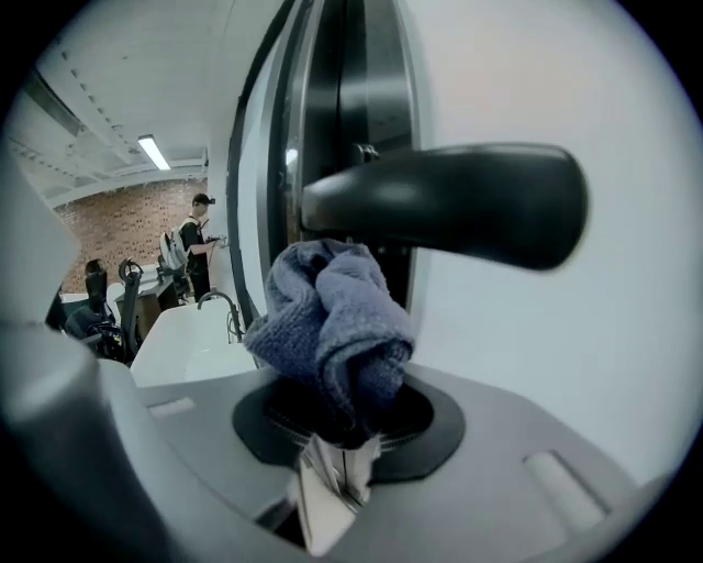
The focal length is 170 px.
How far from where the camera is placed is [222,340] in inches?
48.96

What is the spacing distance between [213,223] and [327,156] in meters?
2.694

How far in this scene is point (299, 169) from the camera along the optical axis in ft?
0.419

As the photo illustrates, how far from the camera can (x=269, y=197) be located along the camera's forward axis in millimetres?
147

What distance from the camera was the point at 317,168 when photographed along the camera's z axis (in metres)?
0.133

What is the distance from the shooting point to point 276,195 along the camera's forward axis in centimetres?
14.9

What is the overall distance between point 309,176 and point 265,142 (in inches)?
3.02

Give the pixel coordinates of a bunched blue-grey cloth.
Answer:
(331,320)

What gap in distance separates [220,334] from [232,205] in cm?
122.8

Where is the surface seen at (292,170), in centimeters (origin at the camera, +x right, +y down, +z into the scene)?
(-5.3, -9.5, 13.0)

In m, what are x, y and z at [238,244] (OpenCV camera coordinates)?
(-1.081, -0.299, 1.398)

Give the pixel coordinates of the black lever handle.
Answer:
(461, 203)

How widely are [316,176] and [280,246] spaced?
7.8 centimetres

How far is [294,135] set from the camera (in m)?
0.123

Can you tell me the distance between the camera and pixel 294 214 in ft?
0.457

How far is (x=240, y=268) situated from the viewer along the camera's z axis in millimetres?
1455
